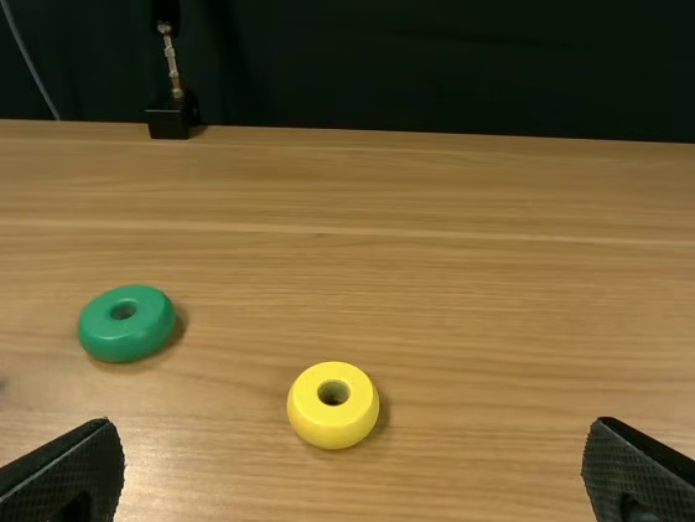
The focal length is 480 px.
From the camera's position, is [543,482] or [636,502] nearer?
[636,502]

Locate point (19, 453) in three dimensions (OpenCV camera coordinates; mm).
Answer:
(-169, 99, 243)

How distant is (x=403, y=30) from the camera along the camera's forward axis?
2.029 ft

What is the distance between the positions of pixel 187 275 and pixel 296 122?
15.95 inches

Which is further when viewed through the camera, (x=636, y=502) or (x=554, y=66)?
(x=554, y=66)

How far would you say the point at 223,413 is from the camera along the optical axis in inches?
10.42

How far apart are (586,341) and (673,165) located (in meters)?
0.346

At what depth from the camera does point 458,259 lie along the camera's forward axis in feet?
1.261

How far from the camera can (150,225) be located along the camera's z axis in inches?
16.49

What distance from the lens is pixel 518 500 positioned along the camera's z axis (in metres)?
0.227

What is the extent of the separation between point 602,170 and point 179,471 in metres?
0.504

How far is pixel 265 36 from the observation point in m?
0.646

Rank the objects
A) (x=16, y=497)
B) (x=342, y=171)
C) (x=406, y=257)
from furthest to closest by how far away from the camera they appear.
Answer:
(x=342, y=171), (x=406, y=257), (x=16, y=497)

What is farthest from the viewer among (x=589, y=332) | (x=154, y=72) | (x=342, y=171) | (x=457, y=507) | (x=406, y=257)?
(x=154, y=72)

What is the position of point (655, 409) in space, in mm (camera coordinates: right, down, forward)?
(177, 85, 271)

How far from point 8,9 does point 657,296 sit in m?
0.706

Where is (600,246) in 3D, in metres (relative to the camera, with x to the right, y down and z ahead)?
(0.214, -0.013, 0.404)

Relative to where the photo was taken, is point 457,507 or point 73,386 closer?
point 457,507

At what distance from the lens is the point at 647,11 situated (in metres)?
0.569

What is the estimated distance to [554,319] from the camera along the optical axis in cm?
33.1

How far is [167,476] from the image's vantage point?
234 millimetres

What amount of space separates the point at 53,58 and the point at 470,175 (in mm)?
604

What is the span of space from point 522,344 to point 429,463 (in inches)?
4.37
